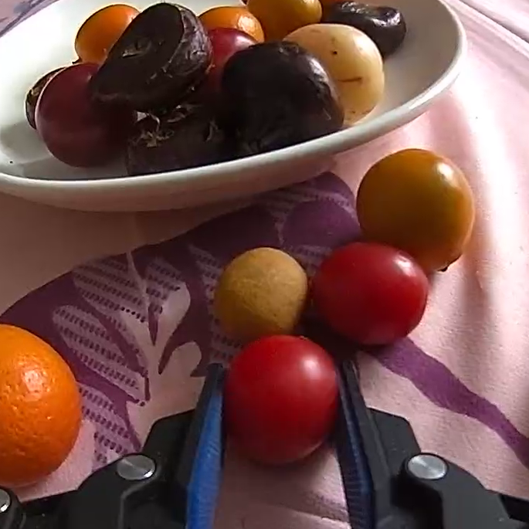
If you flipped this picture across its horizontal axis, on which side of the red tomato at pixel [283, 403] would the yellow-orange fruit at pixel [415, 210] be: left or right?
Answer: right
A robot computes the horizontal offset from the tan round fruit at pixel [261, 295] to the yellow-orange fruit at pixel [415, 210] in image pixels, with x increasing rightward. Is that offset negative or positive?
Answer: positive
